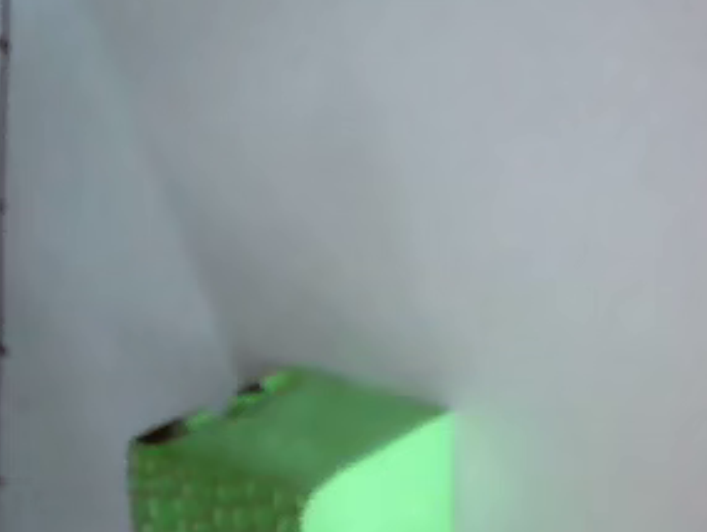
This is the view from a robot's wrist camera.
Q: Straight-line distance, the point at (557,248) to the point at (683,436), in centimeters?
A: 3.2
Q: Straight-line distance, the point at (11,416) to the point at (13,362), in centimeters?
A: 1.4
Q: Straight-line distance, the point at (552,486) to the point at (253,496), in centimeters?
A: 4.5
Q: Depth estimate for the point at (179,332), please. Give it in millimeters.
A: 177
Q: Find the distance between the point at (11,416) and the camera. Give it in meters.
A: 0.221
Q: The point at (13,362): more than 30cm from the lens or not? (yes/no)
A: No.
